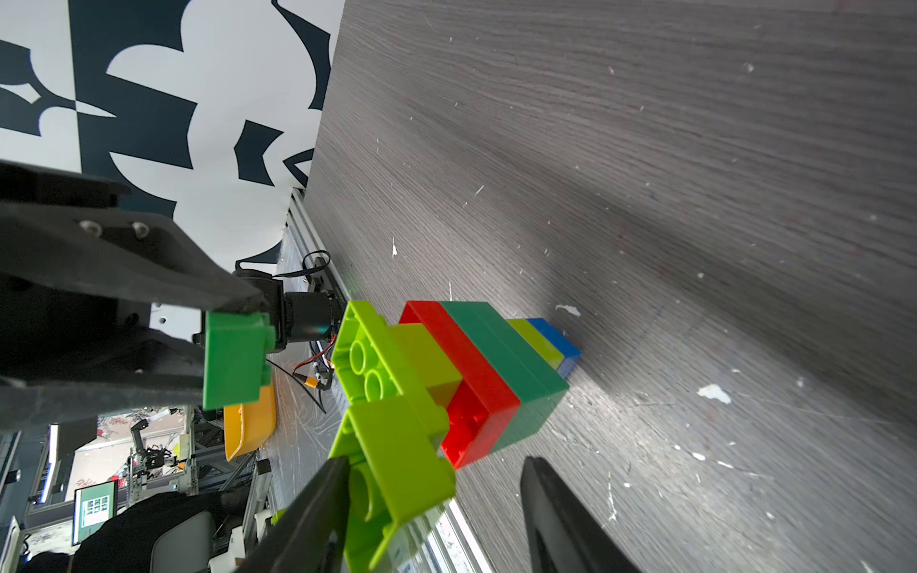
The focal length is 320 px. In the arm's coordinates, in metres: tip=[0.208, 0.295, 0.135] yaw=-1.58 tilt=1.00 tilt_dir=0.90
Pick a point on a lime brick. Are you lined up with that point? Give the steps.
Lime brick: at (397, 457)
Where the gripper would land if lowered vertically: (443, 472)
Offset right in the image ≈ 0.000 m
Offset up in the image ≈ 0.008 m
Image right, in the arm's axes = (cos(yaw), sin(yaw)) = (cos(-1.58), sin(-1.58)) = (-0.009, -1.000)
Image up, in the arm's axes = (-sin(yaw), cos(yaw)) = (1.000, -0.009)
Move = offset right * image right + offset up * image up = 0.000 * (-0.009, -1.000) + 0.008 * (1.000, -0.009) = (0.008, 0.000) m
Goal = tip + move = (0.208, 0.295) + (0.008, 0.000) = (0.216, 0.295) m
Distance to move = sqrt(0.008^2 + 0.000^2) = 0.008 m
Lined up (within 0.02 m)? 0.008 < 0.02, so yes
